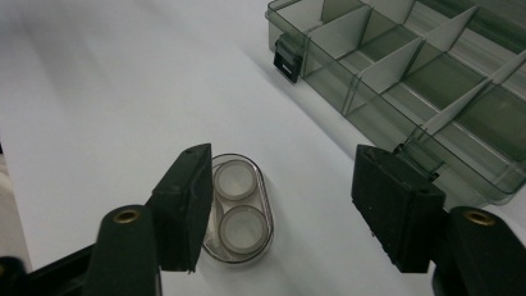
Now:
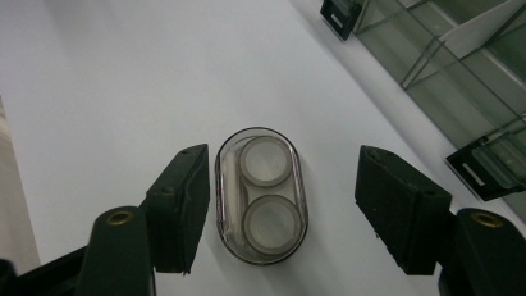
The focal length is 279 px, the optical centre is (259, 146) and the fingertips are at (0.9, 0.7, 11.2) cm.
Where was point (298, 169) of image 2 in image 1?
[262, 184]
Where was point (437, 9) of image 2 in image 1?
[363, 55]
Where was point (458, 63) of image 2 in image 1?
[379, 97]
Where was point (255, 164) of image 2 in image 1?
[226, 183]
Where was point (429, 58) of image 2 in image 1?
[354, 91]
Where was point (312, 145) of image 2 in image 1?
[274, 166]
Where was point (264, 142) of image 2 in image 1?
[233, 166]
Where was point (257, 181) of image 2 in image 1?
[229, 196]
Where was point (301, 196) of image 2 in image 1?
[266, 204]
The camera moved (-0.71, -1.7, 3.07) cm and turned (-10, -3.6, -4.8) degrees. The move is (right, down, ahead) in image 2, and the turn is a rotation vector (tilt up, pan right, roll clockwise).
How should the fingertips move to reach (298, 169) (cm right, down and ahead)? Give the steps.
In image 1: (262, 184)
Lens distortion: small
Corrected for the turn = (262, 184) rotated by (10, 3.6, 4.8) degrees = (278, 136)
Shift in y = 136 - 169 = -33 px
Pixels from centre = 136 - 146 = -10 px
Depth = (focal length · move down - pixels from centre · move ahead) / shift = (279 · (-1.7) - (-10) · 3.07) / (-33) = (-474.3 - (-30.7)) / (-33) = -443.6 / (-33) = 13.4 cm
Right of the camera = (x - centre x) · depth / focal length = (298 - 259) · 13.4 / 279 = 1.9 cm
Down from the camera = (y - centre y) · depth / focal length = (169 - 146) · 13.4 / 279 = 1.1 cm
From the fingertips = (right, down, depth) - fingertips = (1.9, 1.1, 13.4) - (0.9, 0.7, 11.2) = (1.0, 0.4, 2.2) cm
Would closing now pinch that exact spot? no
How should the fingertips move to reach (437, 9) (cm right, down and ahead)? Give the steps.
In image 1: (363, 55)
Lens distortion: small
Corrected for the turn = (363, 55) rotated by (10, 3.6, 4.8) degrees = (403, 5)
Shift in x = 403 - 437 = -34 px
Pixels from centre = 403 - 259 = 144 px
Depth = (focal length · move right - pixels from centre · move ahead) / shift = (279 · (-0.71) - 144 · 3.07) / (-34) = (-198.09 - 442.08) / (-34) = -640.17 / (-34) = 18.8 cm
Right of the camera ≈ 12.1 cm
Down from the camera ≈ -9.4 cm
From the fingertips = (right, down, depth) - fingertips = (12.1, -9.4, 18.8) - (0.9, 0.7, 11.2) = (11.2, -10.1, 7.6) cm
Would closing now pinch that exact spot? no
